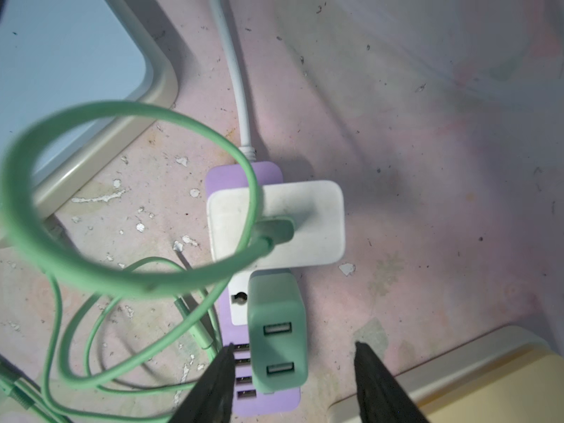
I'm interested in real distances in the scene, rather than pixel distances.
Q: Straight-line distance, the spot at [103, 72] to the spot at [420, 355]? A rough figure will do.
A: 29 cm
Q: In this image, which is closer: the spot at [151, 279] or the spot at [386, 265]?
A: the spot at [151, 279]
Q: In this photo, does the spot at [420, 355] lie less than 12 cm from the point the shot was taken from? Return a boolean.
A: false
